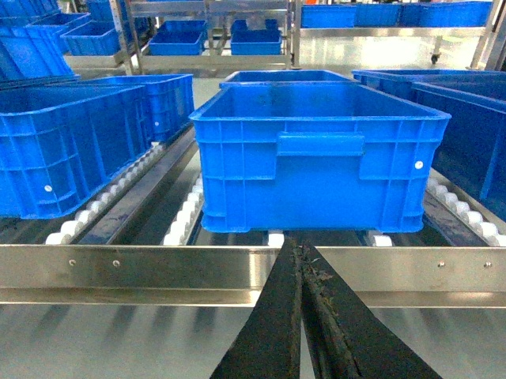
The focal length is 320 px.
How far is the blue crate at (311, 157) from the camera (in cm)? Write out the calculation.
True size ≈ 29.5 cm
Endpoints: (201, 157), (432, 157)
Size in pixels = 432 - 201 = 231 px
Distance from the camera = focal length · true size / size in pixels = 320 · 29.5 / 231 = 40.9 cm
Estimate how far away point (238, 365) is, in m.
0.058
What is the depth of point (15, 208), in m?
0.468
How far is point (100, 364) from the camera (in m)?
0.603
